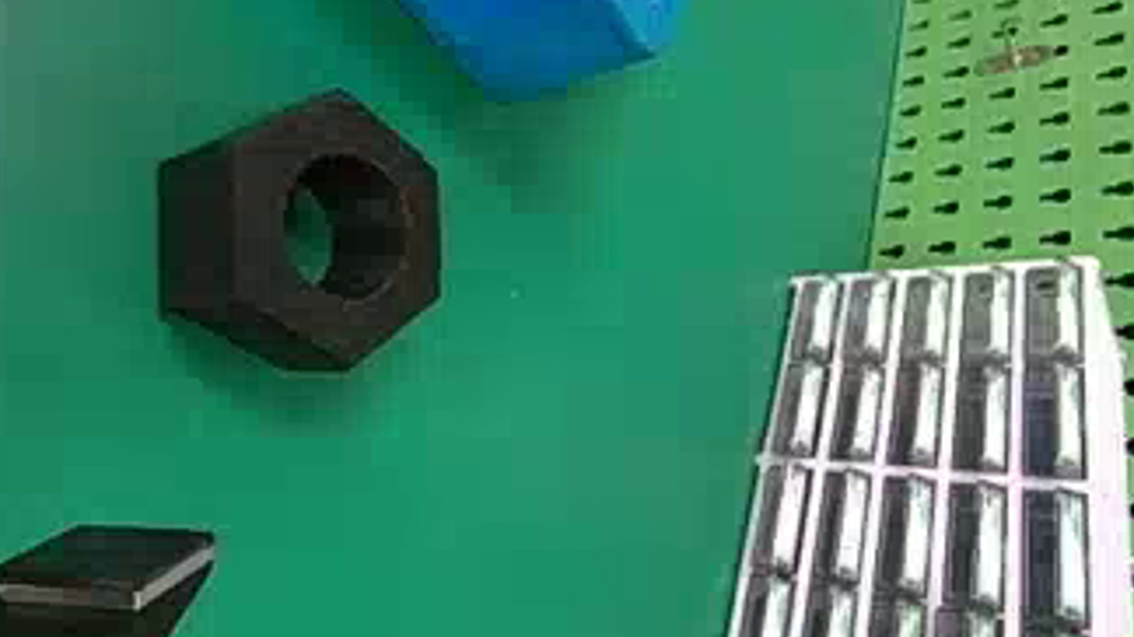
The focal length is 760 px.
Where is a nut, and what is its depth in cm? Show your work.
Pixel: (320, 148)
Opposite edges: (162, 230), (439, 230)
Apparent span = 439 - 162 = 277 px
Physical span: about 9.3 cm
Depth = focal length * physical span / apparent span = 760 * 9.3 / 277 = 25.5 cm
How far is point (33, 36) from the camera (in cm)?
23.0
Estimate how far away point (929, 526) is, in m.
0.479
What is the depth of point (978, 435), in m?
0.496
